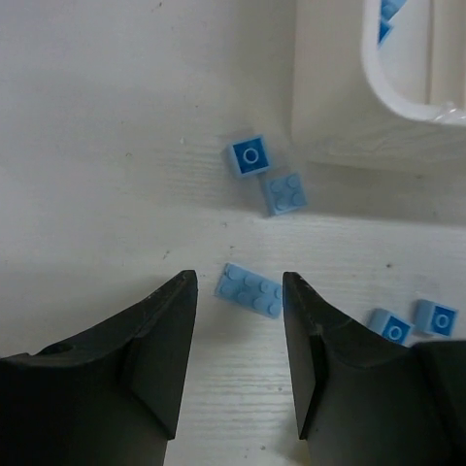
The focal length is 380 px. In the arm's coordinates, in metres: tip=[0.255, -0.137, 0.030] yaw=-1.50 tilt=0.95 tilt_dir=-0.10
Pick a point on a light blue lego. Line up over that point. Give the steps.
Light blue lego: pixel (241, 285)
Where the gripper would land: (235, 276)
Error right in the image ≈ 0.003 m
Error up in the image ≈ -0.004 m
Image right, in the arm's axes = (cos(yaw), sin(yaw)) = (cos(-1.50), sin(-1.50)) = (0.071, -0.997)
Image up, in the arm's axes = (-sin(yaw), cos(yaw)) = (0.997, 0.071)
Move = error right · image right + error up · image up = 0.003 · (0.071, -0.997) + (-0.004) · (0.997, 0.071) = (-0.004, -0.003) m
Target = tip + move = (0.255, -0.137) + (-0.004, -0.003) = (0.251, -0.140) m
Length of the move = √((-0.004)² + (-0.003)²) = 0.005 m
Lined up to begin with (within 0.02 m)? 0.005 < 0.02, so yes
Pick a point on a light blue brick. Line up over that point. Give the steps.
Light blue brick: pixel (249, 159)
Where the gripper would land: (235, 276)
Error right in the image ≈ 0.006 m
Error up in the image ≈ 0.052 m
Image right, in the arm's axes = (cos(yaw), sin(yaw)) = (cos(-1.50), sin(-1.50)) = (0.071, -0.997)
Image up, in the arm's axes = (-sin(yaw), cos(yaw)) = (0.997, 0.071)
Move = error right · image right + error up · image up = 0.006 · (0.071, -0.997) + 0.052 · (0.997, 0.071) = (0.052, -0.002) m
Target = tip + move = (0.255, -0.137) + (0.052, -0.002) = (0.307, -0.139) m
Length of the move = √(0.052² + (-0.002)²) = 0.052 m
Lined up to begin with (within 0.02 m)? 0.052 ≥ 0.02, so no
